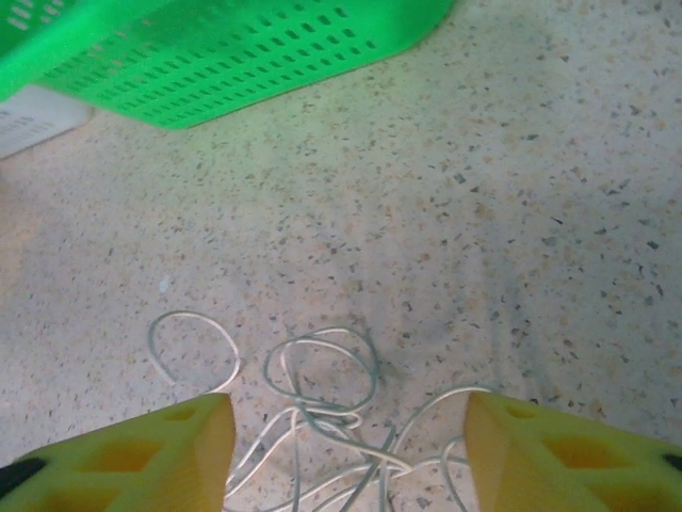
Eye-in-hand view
Operator: How far is the white basket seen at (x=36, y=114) from the end effector fingertips?
Robot: 33.1 centimetres
